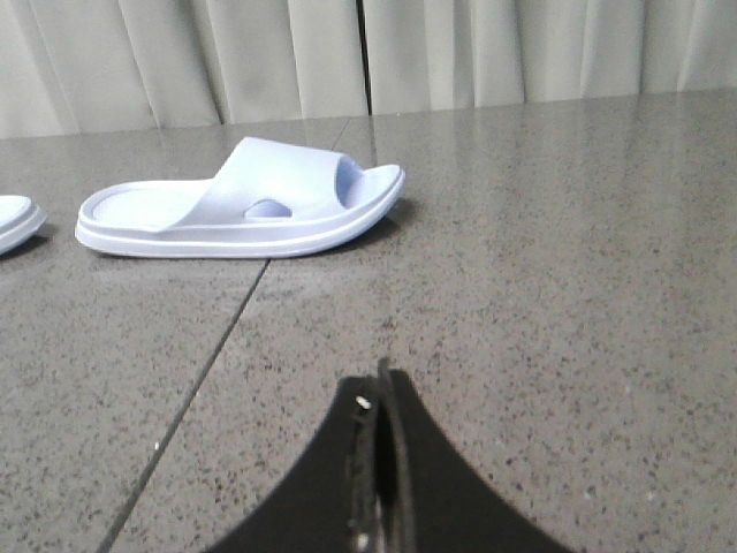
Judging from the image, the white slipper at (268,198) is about 0.230 metres long.
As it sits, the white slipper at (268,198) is 0.058 metres tall.
